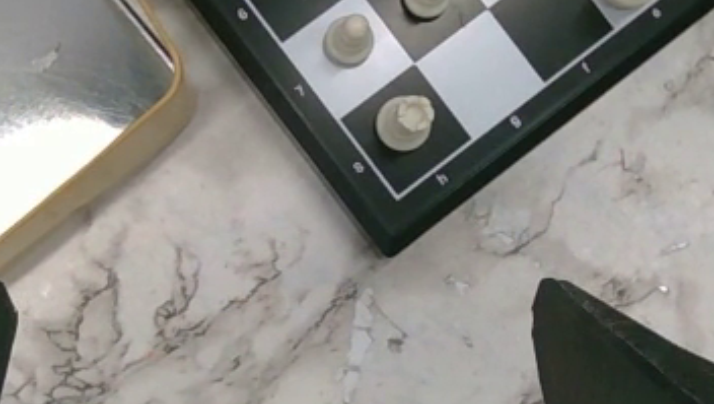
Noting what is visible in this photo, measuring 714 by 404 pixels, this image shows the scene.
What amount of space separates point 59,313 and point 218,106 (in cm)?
8.8

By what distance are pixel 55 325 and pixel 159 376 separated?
39 mm

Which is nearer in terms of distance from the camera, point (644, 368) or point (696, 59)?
point (644, 368)

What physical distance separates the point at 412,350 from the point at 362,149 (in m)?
0.07

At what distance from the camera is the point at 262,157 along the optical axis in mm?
303

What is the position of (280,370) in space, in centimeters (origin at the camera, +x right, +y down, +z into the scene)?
(-2.6, 5.7, 30.0)

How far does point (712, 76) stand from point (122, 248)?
0.22 metres

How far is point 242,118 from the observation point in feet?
0.99

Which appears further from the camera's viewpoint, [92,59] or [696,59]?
[696,59]

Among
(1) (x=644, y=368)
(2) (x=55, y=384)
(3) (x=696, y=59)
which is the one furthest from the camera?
(3) (x=696, y=59)

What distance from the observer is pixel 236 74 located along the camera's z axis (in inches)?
11.94

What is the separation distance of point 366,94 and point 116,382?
0.419 feet

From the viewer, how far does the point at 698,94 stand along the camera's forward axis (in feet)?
1.06

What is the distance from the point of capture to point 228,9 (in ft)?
0.95

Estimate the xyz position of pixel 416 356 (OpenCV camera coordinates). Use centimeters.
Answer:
(2.0, 5.3, 30.6)

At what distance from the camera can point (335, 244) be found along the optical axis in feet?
1.00

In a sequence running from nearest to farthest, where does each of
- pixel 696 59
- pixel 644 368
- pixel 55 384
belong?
pixel 644 368, pixel 55 384, pixel 696 59

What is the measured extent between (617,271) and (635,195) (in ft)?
0.09

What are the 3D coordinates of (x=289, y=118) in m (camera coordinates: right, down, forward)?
(-0.023, -0.027, 0.289)

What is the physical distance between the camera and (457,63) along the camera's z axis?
0.30 m

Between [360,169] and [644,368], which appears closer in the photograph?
[644,368]

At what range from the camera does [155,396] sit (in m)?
0.29

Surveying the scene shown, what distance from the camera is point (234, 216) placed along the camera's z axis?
301 mm
